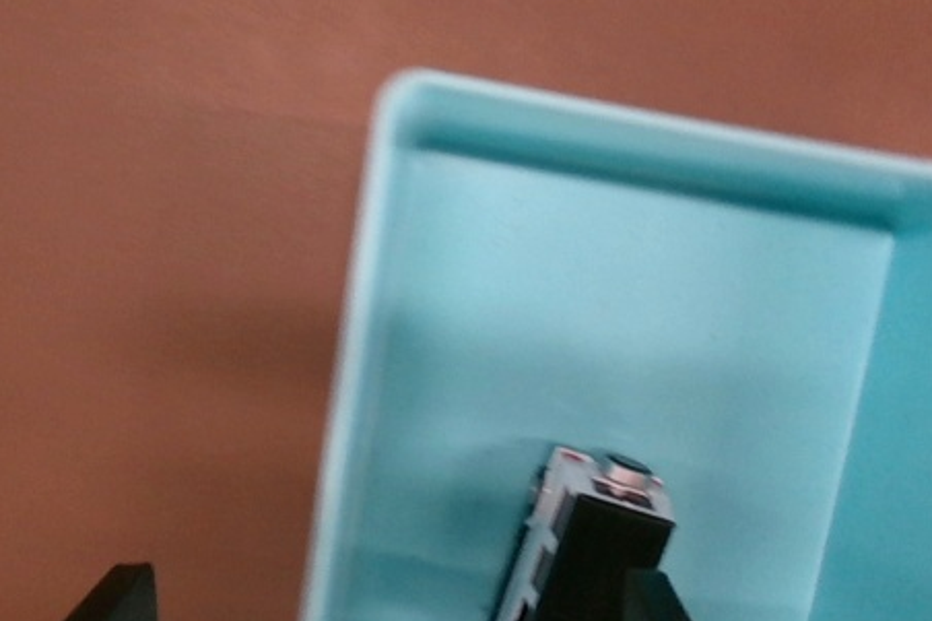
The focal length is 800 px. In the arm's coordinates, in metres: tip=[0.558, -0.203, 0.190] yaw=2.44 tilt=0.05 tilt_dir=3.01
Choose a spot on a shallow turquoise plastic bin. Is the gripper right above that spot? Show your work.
Shallow turquoise plastic bin: at (827, 337)
Going straight down, the gripper lands at: (402, 398)
Error right in the picture ≈ 0.194 m
Error up in the picture ≈ 0.023 m
Picture right, in the arm's axes = (cos(yaw), sin(yaw)) = (cos(2.44), sin(2.44)) = (-0.764, 0.645)
Picture up, in the arm's axes = (-sin(yaw), cos(yaw)) = (-0.645, -0.764)
Move = error right × picture right + error up × picture up = 0.194 × (-0.764, 0.645) + 0.023 × (-0.645, -0.764) = (-0.163, 0.108) m
New position = tip + move = (0.558, -0.203) + (-0.163, 0.108) = (0.395, -0.095) m
Distance to move = √((-0.163)² + 0.108²) = 0.196 m
Lined up (within 0.02 m)? 0.196 ≥ 0.02, so no
